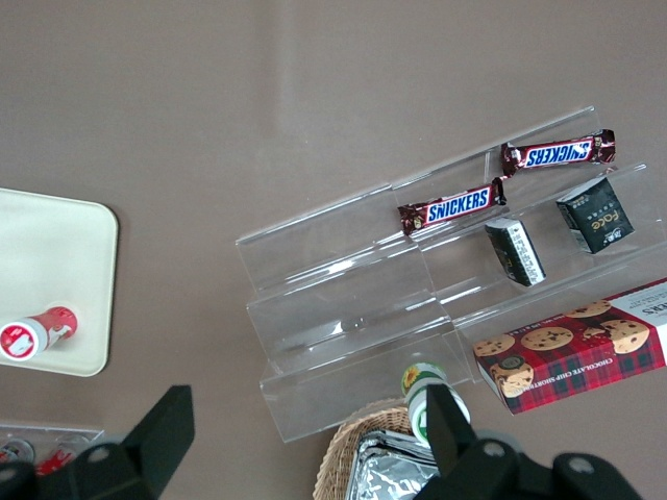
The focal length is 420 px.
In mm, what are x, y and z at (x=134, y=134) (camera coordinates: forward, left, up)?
(560, 276, 151)

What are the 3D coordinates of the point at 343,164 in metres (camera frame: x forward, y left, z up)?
(0.563, -0.005, 0.113)

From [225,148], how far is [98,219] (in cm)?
20.1

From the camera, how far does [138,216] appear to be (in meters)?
0.57

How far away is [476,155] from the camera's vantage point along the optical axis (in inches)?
21.98

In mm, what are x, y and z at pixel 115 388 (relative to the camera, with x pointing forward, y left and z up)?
(602, 325, -204)

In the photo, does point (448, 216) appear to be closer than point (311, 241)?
Yes

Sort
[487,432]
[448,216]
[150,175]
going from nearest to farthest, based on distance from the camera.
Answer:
1. [448,216]
2. [150,175]
3. [487,432]

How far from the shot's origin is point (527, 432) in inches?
23.92

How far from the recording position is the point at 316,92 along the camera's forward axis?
1.814 feet

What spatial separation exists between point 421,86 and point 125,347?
0.55 m

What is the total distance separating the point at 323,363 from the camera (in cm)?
51.5

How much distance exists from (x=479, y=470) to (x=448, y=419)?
0.02 meters

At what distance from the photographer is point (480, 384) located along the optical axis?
1.928 feet

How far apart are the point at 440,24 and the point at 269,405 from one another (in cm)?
52.3

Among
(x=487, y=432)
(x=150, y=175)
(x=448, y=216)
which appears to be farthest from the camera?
(x=487, y=432)

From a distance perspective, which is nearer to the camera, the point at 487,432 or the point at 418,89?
the point at 418,89

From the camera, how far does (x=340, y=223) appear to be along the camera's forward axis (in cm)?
56.9

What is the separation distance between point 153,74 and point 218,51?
91 mm

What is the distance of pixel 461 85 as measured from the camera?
0.55m

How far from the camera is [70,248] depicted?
0.58m

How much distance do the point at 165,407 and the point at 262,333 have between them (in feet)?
1.50

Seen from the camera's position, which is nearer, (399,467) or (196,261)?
(399,467)
